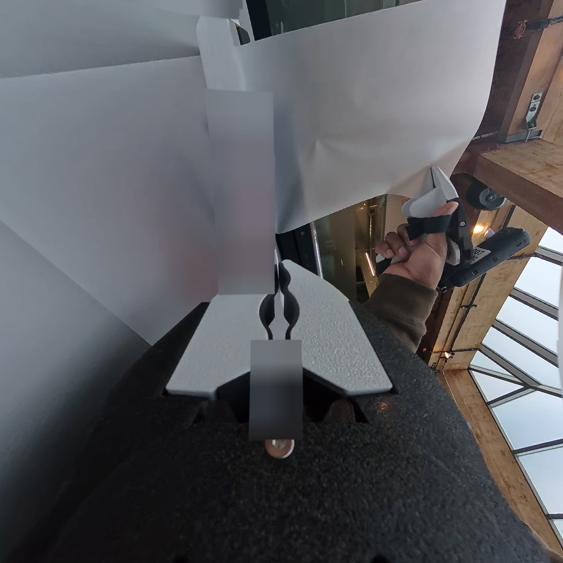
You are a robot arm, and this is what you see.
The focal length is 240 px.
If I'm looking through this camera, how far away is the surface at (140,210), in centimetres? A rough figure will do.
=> 11
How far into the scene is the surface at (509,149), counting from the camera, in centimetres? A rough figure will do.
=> 234
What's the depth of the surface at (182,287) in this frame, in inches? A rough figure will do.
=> 5
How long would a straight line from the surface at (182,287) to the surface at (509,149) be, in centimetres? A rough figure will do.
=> 346
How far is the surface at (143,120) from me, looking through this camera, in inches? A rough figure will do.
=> 5
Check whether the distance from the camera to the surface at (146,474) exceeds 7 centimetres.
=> no
